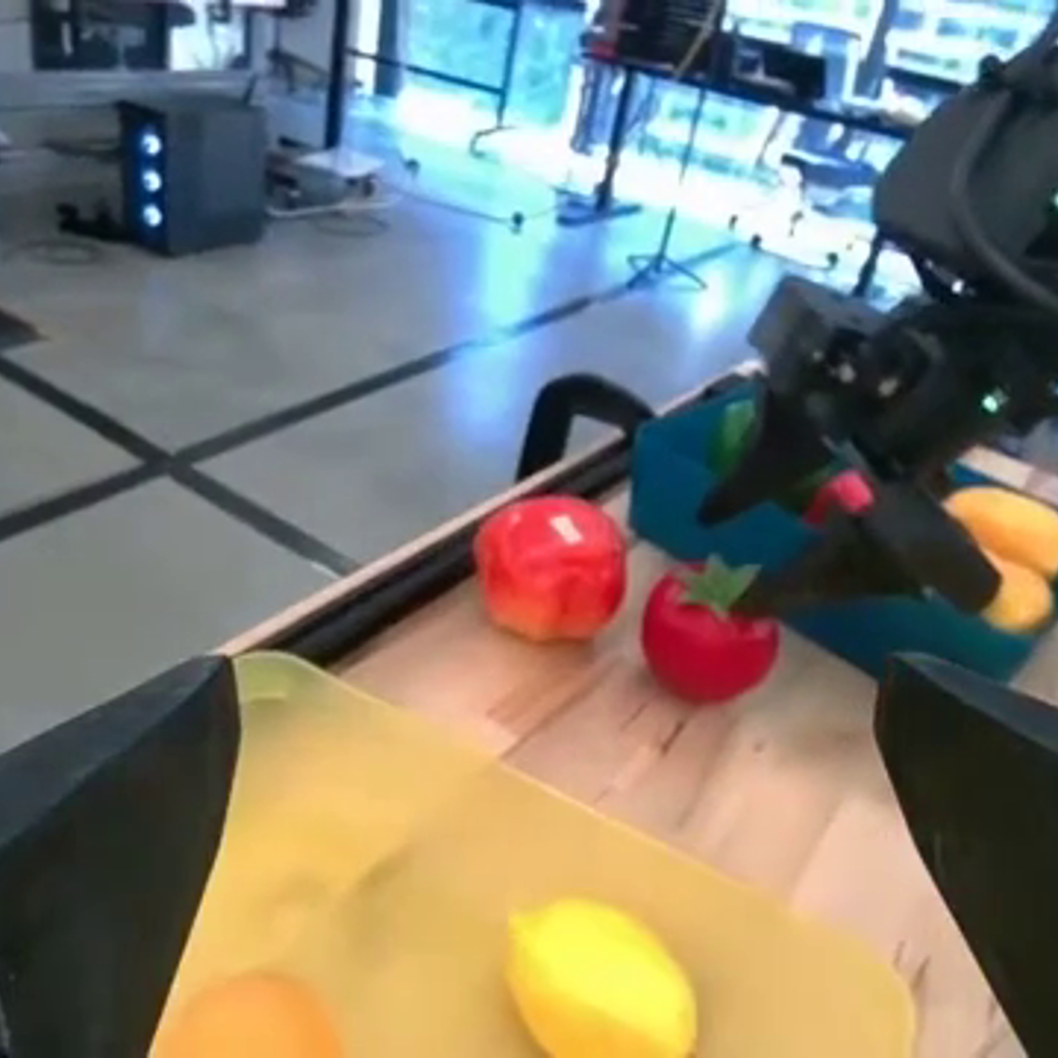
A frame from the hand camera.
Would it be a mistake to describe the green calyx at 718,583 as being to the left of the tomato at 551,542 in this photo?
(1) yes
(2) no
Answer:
(1)
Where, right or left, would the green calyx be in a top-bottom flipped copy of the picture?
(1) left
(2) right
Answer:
(2)
